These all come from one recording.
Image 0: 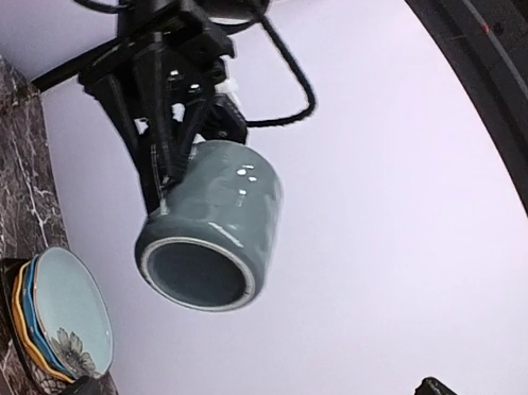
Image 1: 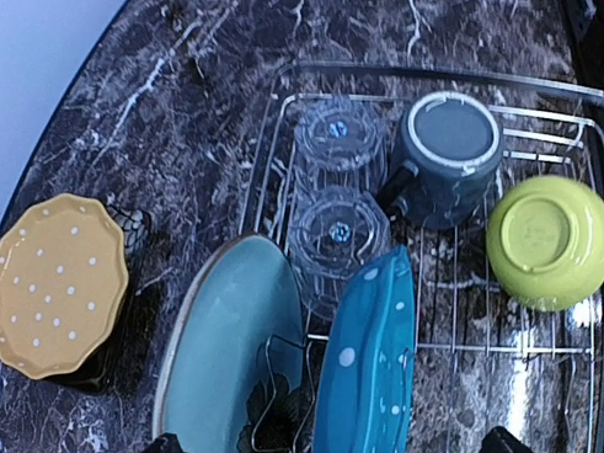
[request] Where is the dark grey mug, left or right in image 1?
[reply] right
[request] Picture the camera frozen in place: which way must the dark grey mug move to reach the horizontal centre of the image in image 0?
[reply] right
